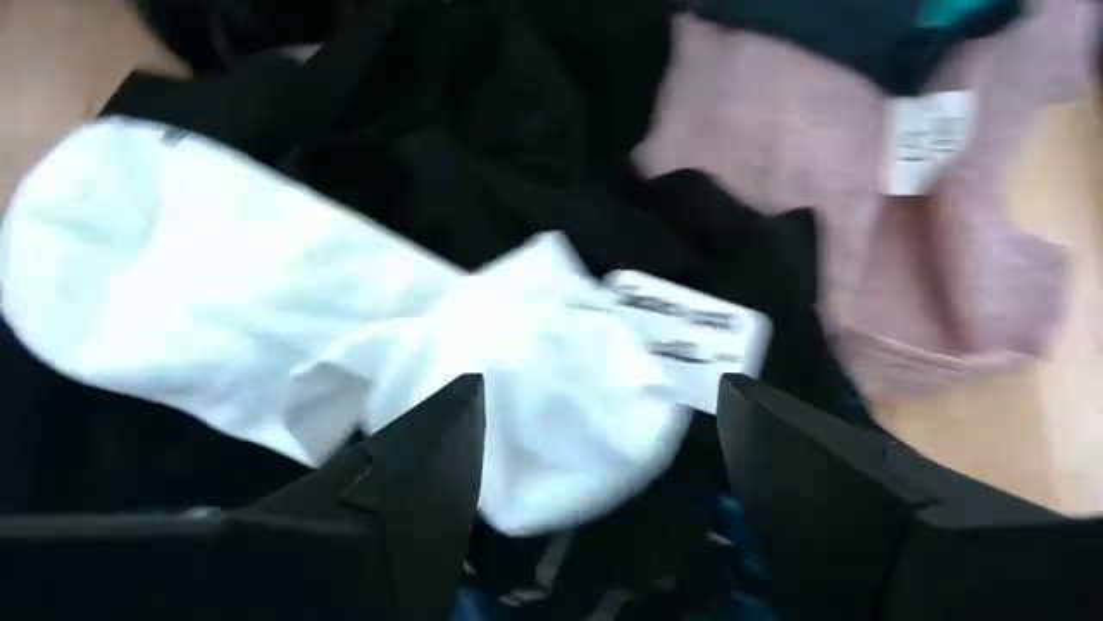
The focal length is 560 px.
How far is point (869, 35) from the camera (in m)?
0.274
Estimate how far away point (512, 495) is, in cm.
15.0
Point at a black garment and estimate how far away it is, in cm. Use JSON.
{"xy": [867, 33], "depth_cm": 27.4}
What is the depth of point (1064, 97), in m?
0.287
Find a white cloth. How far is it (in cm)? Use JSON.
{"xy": [212, 294], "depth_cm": 16.5}
